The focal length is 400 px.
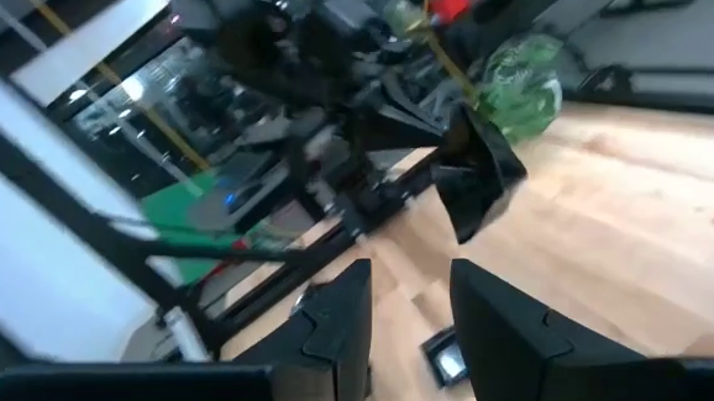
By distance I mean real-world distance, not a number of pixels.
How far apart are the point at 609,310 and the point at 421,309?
209 millimetres

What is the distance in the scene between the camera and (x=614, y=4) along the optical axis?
2.969 metres

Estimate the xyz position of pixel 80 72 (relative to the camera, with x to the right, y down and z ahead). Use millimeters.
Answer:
(-2033, -947, 3053)

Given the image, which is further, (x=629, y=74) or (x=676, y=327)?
(x=629, y=74)

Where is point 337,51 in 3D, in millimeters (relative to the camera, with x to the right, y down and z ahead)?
(-15, -120, 325)

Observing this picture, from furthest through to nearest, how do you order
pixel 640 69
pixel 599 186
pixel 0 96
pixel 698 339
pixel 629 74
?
1. pixel 0 96
2. pixel 640 69
3. pixel 629 74
4. pixel 599 186
5. pixel 698 339

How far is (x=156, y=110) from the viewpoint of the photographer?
3.295 m

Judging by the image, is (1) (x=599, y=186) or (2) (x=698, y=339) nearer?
(2) (x=698, y=339)

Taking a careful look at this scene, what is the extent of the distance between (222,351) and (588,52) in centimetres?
300.7

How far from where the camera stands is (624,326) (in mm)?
324

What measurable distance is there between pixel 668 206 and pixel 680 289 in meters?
0.107

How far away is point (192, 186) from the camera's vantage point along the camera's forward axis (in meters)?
3.395

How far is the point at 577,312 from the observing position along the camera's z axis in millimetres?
360

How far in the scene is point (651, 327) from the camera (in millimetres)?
310

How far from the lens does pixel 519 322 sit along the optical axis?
67 millimetres

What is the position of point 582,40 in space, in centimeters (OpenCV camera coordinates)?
(169.9, -121.0, 292.0)

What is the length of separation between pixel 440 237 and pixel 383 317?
0.476ft

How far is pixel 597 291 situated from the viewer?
36.4 centimetres

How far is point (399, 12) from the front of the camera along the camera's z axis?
2.981m

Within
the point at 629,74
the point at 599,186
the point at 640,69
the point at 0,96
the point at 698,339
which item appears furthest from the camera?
the point at 0,96

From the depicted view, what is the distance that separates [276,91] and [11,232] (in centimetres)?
359.8

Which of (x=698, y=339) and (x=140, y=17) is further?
(x=140, y=17)

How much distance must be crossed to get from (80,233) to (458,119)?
580mm
